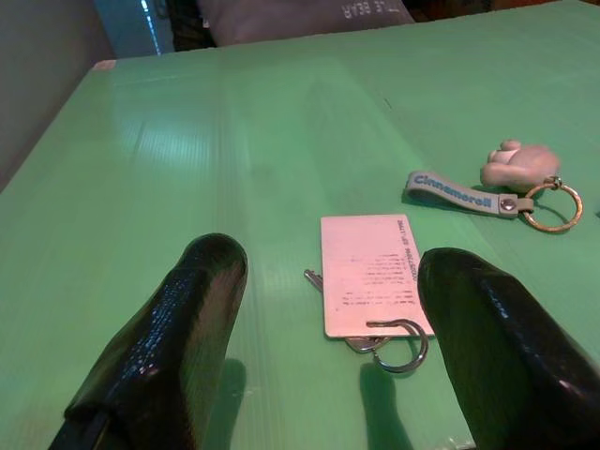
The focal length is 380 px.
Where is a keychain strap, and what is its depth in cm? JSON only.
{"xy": [426, 187], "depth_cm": 22.2}
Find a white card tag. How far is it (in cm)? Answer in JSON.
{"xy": [369, 250], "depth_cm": 20.0}
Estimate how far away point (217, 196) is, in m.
0.245
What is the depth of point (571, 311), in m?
0.176
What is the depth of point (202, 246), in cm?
9.0
